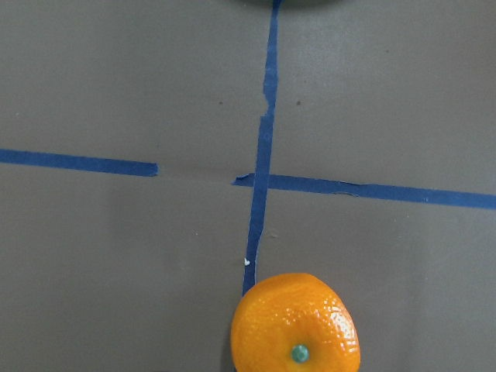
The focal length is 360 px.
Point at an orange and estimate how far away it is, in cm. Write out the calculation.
Pixel: (293, 325)
Endpoints: (232, 322), (353, 322)
Apparent size = 353 - 232 = 121 px
Actual size ≈ 6.7 cm
Distance from the camera = focal length × actual size / apparent size = 360 × 6.7 / 121 = 19.9 cm
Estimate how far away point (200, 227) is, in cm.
24.7
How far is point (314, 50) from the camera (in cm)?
25.8
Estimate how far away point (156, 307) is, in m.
0.242
